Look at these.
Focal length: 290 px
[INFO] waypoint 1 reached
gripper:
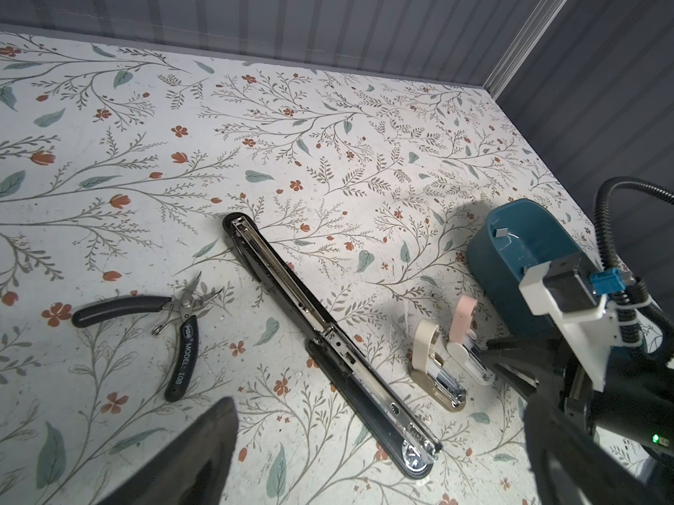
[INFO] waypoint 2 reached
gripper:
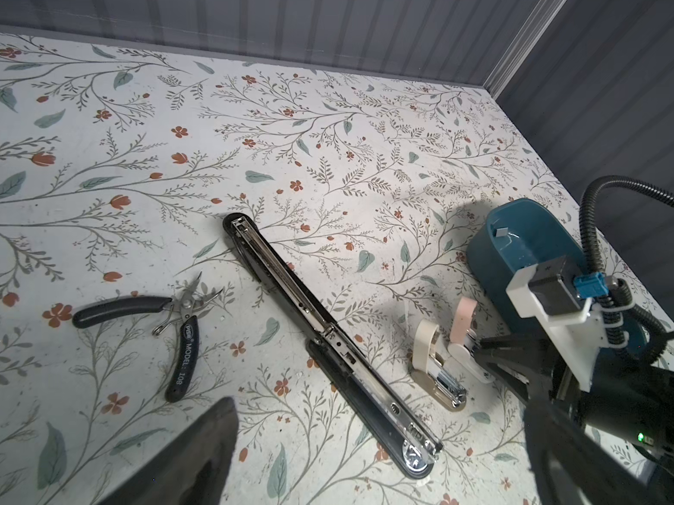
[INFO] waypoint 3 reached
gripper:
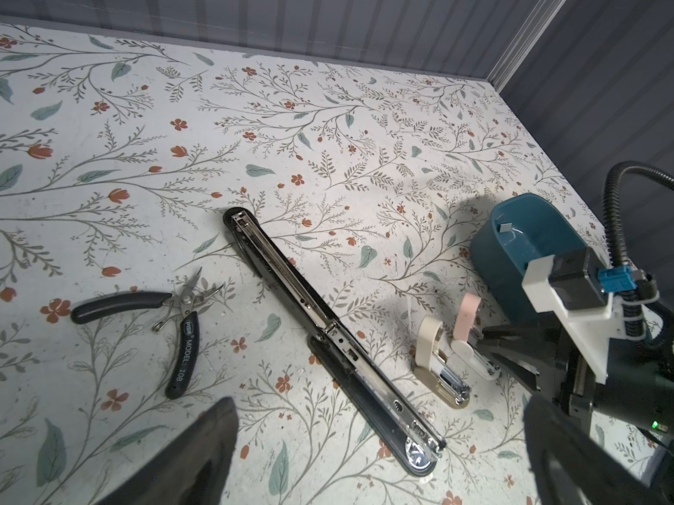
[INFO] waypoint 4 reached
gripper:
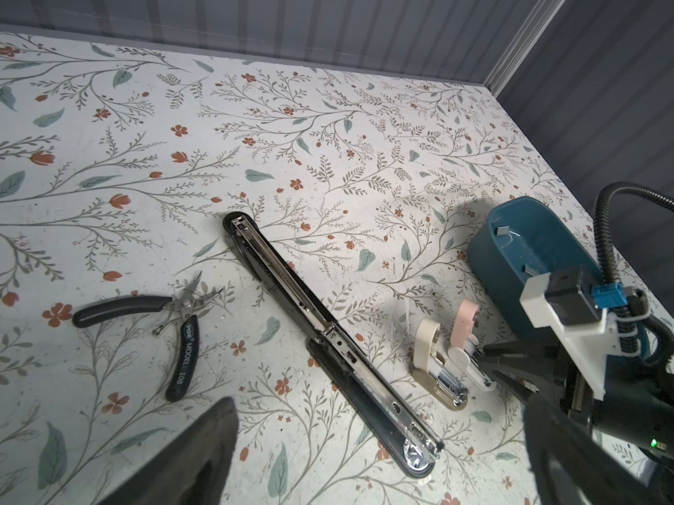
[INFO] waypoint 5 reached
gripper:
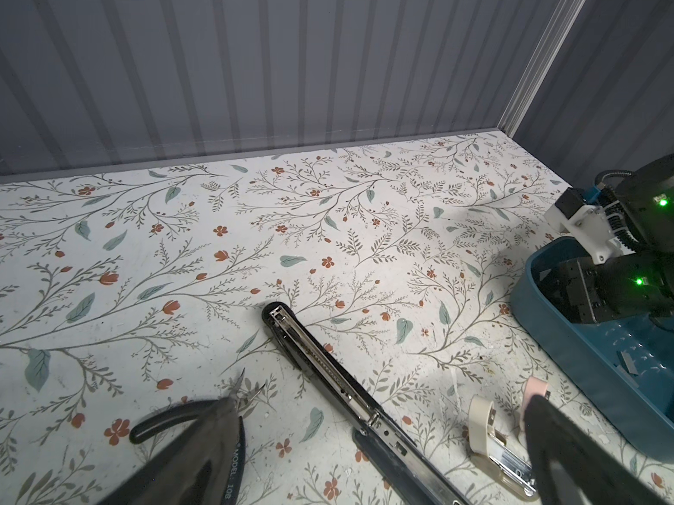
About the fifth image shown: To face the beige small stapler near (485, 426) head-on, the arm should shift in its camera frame down.
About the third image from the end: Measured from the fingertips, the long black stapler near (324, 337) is 17 cm away.
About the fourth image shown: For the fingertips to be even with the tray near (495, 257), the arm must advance 26 cm.
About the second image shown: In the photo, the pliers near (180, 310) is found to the left of the gripper.
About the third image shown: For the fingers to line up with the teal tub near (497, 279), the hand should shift 15 cm right.
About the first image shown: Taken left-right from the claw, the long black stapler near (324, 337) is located 5 cm left.
